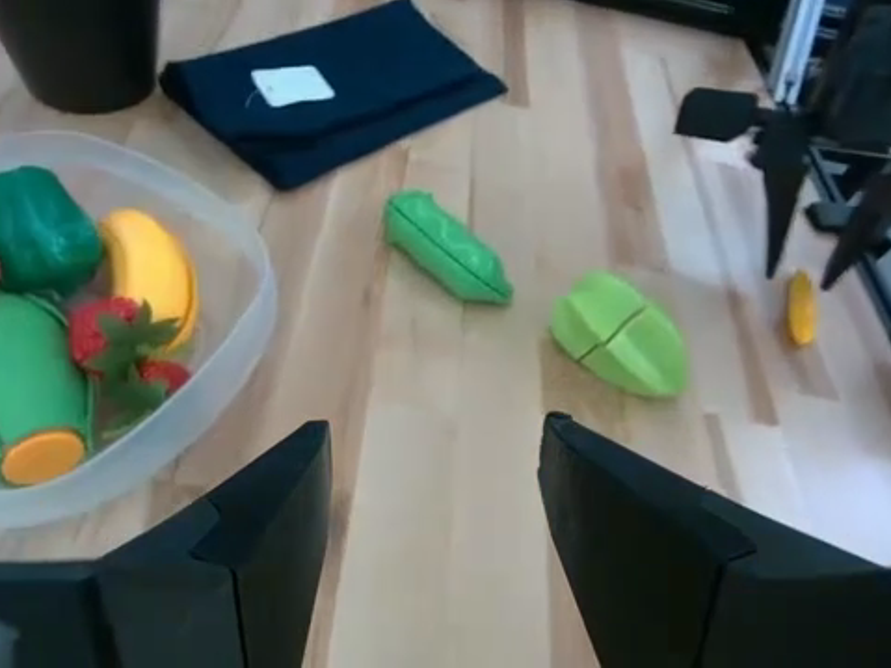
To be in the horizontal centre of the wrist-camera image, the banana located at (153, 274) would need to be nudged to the right.
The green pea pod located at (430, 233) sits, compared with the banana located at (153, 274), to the right in the photo.
